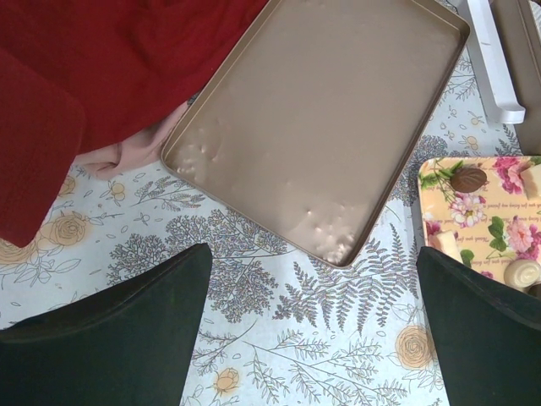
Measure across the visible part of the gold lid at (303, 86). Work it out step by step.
Physical size ≈ 21.1 cm
Endpoints: (234, 46), (413, 151)
Size in the image = √((413 - 234)² + (151 - 46)²) = 208 px
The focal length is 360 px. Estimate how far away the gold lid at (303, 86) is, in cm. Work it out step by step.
Distance from the camera = focal length × physical size / size in the image = 360 × 21.1 / 208 = 36.5 cm
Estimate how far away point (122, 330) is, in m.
0.081
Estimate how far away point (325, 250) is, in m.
0.344
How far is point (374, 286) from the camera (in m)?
0.347
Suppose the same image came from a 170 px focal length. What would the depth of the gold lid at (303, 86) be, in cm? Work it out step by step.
Distance from the camera = focal length × physical size / size in the image = 170 × 21.1 / 208 = 17.2 cm
